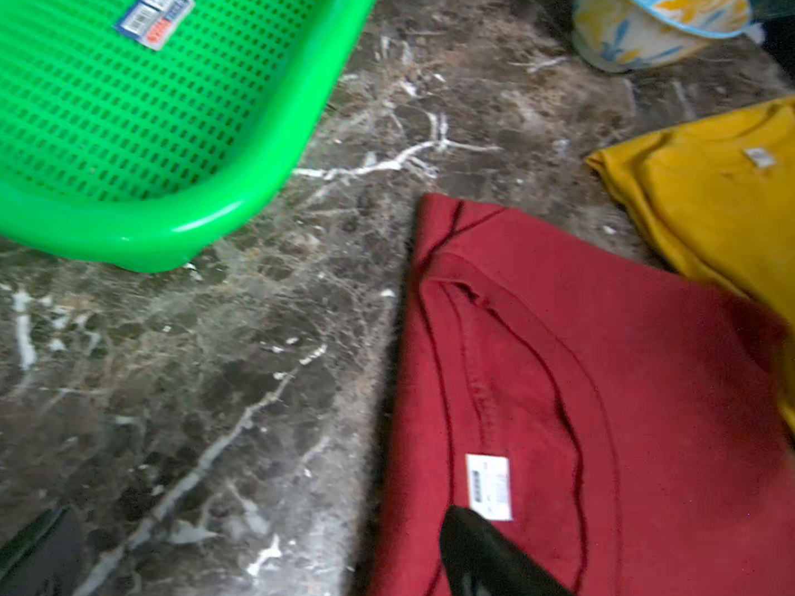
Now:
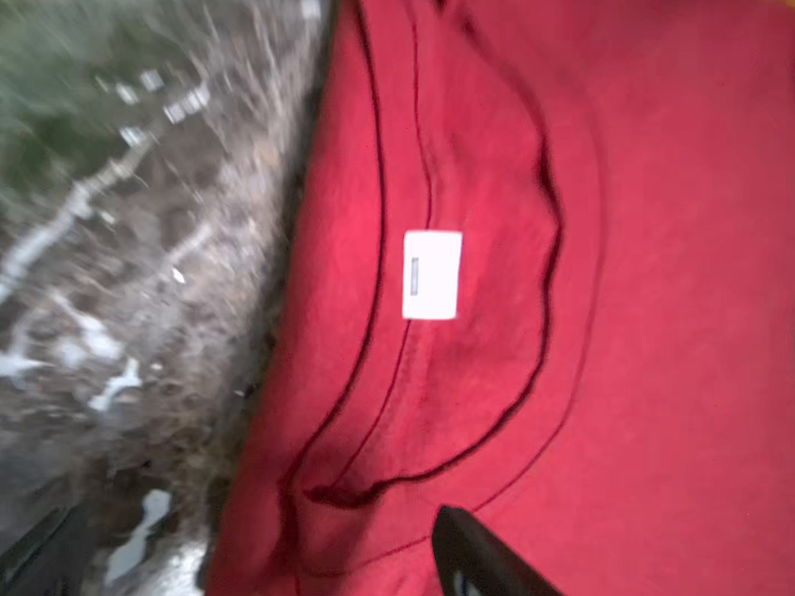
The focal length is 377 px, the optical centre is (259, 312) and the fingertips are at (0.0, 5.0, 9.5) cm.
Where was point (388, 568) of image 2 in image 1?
out of view
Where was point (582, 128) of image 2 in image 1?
[584, 382]
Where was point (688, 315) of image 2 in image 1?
[698, 530]
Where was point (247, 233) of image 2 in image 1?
[353, 442]
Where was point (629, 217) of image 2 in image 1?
[633, 445]
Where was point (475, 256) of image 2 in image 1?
[519, 473]
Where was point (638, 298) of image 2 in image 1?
[653, 513]
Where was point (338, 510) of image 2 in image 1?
out of view
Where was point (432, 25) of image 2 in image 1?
[470, 310]
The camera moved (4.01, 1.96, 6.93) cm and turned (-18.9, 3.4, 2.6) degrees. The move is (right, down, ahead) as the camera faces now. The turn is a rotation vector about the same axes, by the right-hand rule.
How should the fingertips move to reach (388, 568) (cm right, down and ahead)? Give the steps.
Same point in image 1: out of view, so can't triangulate
Depth by eye ≈ 10.9 cm
Right of the camera ≈ 3.7 cm
Down from the camera ≈ 7.0 cm
From the fingertips = (right, down, depth) − fingertips = (3.7, 7.0, 10.9) − (0.0, 5.0, 9.5) = (3.7, 2.0, 1.4) cm
Between the fingers? no
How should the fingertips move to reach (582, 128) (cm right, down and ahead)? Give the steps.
Same point in image 1: (584, 382)
Lens distortion: small, but non-square pixels can throw off triangulation
Depth by eye ≈ 12.5 cm
Right of the camera ≈ 10.8 cm
Down from the camera ≈ -5.7 cm
From the fingertips = (right, down, depth) − fingertips = (10.8, -5.7, 12.5) − (0.0, 5.0, 9.5) = (10.8, -10.7, 3.0) cm
Between the fingers? no
